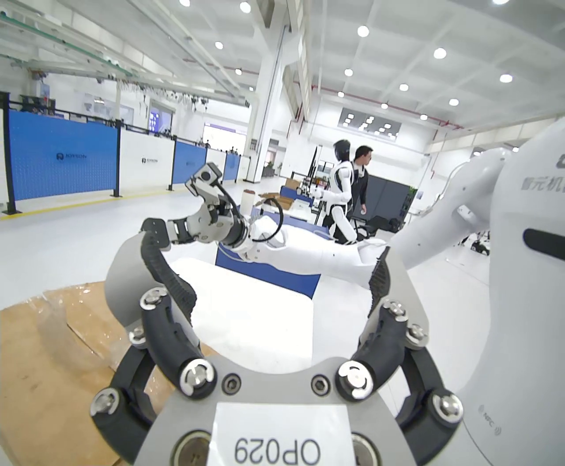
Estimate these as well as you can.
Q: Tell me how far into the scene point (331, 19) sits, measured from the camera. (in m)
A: Point (331, 19) sits about 3.687m away.
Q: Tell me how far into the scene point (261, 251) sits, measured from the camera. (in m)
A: Point (261, 251) sits about 0.448m away.
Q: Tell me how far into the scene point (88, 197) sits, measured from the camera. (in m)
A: Point (88, 197) sits about 3.044m away.
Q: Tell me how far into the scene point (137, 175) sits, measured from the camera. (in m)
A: Point (137, 175) sits about 3.635m away.
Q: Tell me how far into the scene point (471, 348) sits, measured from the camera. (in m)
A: Point (471, 348) sits about 1.872m away.
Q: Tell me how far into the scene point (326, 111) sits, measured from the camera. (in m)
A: Point (326, 111) sits about 6.340m away.
